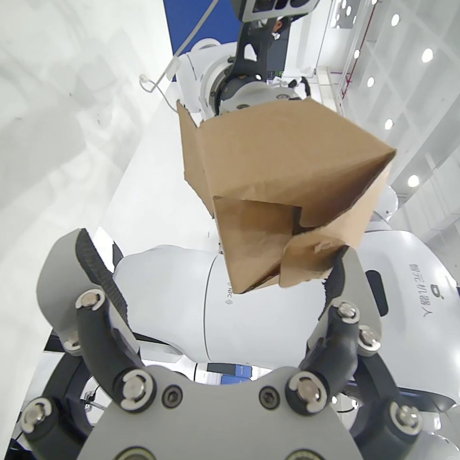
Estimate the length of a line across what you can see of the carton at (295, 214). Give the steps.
Actual size ≈ 11.0 cm
Opposite edges: (283, 100), (302, 281)
Apparent size = sqrt((302 - 283)^2 + (281 - 100)^2) = 182 px
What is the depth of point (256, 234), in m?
0.11
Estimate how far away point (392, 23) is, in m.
4.61
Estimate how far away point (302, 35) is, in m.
6.03
